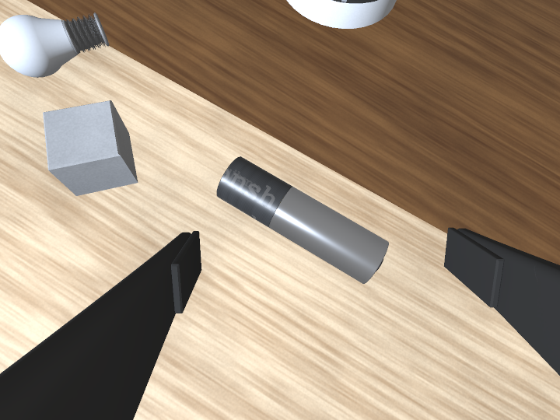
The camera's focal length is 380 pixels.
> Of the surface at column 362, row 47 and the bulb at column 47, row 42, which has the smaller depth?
The bulb at column 47, row 42
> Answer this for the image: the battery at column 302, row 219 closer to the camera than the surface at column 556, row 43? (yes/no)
Yes
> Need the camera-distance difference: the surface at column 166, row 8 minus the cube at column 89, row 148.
0.057 metres
